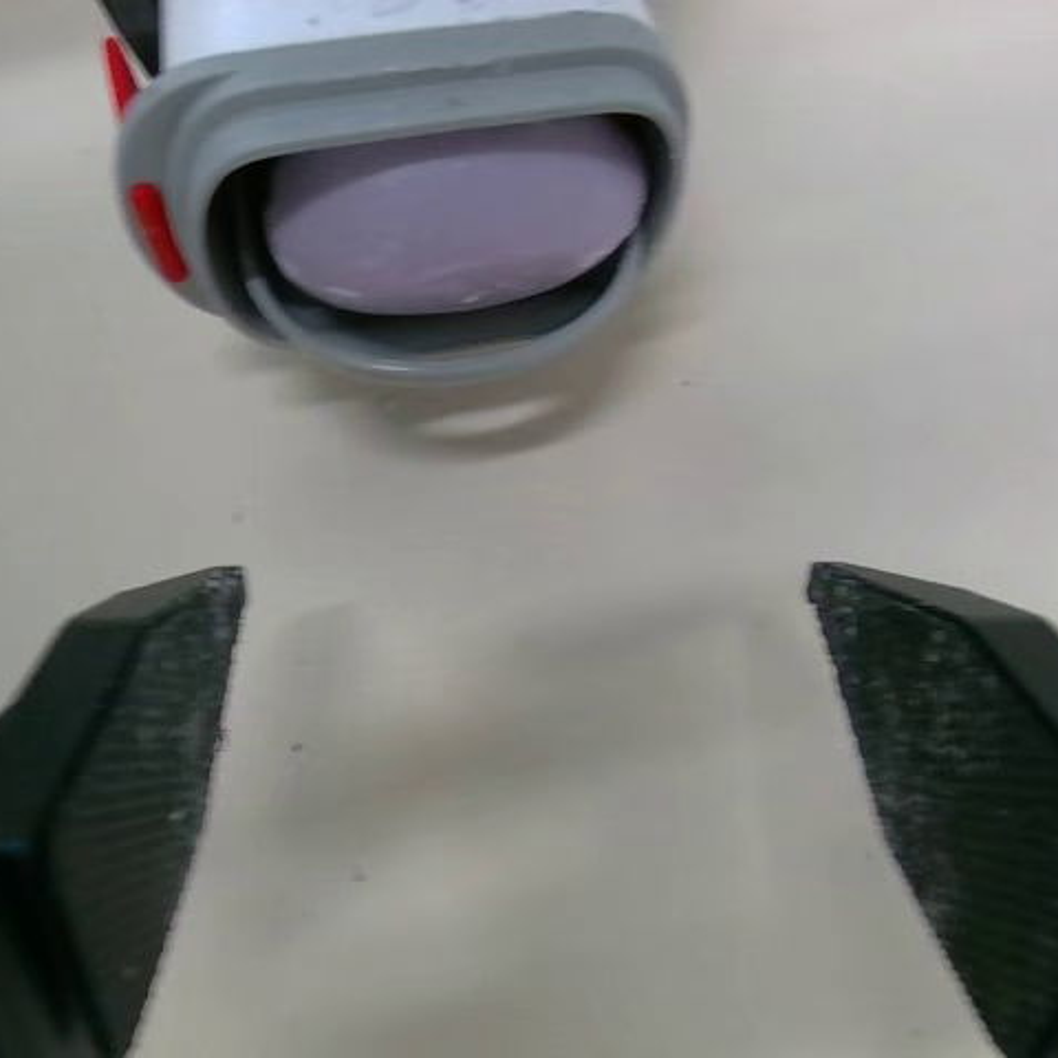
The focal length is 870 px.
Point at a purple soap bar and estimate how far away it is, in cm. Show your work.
Pixel: (450, 221)
Edge pixels: (270, 245), (644, 198)
Size in pixels = √((644 - 270)² + (245 - 198)²) = 377 px
True size ≈ 4.6 cm
Distance = focal length · true size / size in pixels = 870 · 4.6 / 377 = 10.6 cm
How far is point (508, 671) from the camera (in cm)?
12.7
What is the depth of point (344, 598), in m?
0.13
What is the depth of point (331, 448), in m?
0.14
